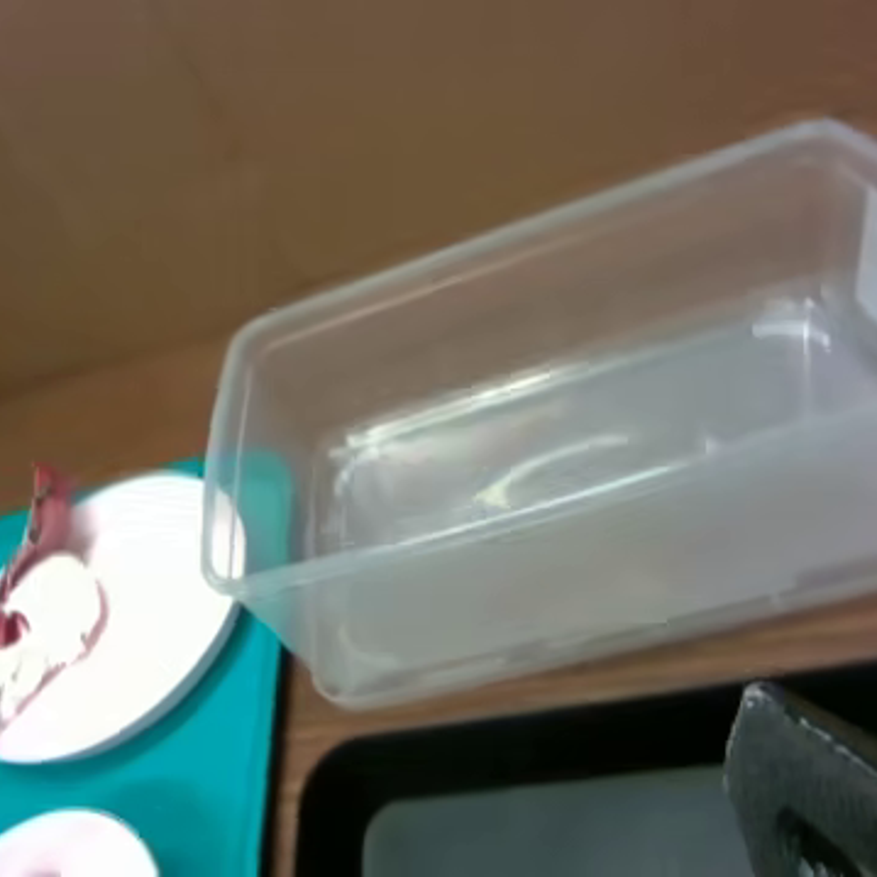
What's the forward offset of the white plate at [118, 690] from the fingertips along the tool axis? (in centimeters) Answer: ~25.0 cm
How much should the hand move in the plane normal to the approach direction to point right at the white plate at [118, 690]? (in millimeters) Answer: left: 122 mm, down: 225 mm
